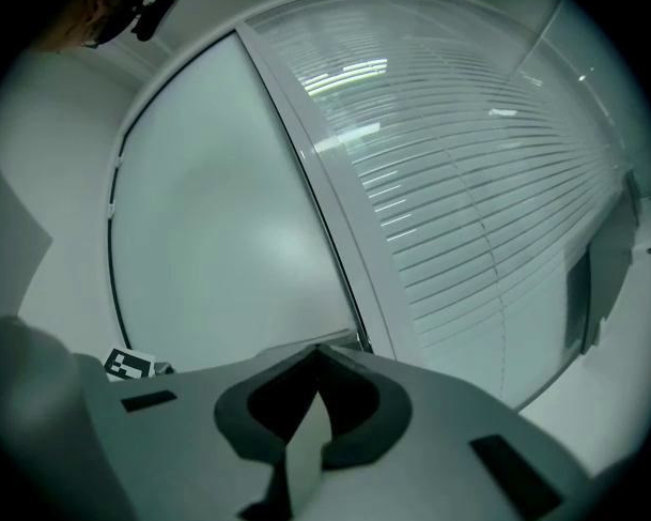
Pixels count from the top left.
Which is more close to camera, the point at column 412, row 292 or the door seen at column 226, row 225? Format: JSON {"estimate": "point at column 412, row 292"}
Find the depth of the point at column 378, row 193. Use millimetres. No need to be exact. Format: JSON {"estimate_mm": 181}
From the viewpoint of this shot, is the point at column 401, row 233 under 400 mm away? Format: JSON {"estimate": true}
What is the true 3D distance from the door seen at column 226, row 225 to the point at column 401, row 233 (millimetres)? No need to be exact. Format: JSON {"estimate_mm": 251}
